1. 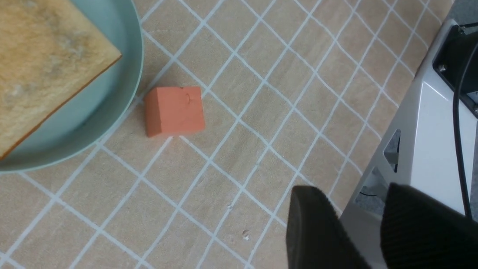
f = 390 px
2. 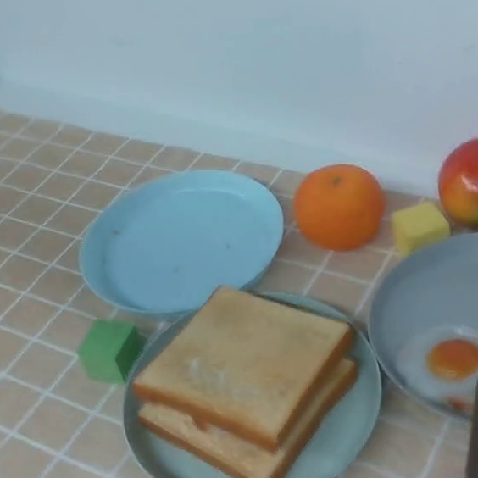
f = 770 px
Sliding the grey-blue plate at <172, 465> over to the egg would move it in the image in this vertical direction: up.
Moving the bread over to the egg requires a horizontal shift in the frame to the right.
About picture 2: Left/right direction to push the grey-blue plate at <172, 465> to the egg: right.
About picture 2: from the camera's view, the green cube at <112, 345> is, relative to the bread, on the left.
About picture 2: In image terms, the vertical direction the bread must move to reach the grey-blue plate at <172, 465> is down.
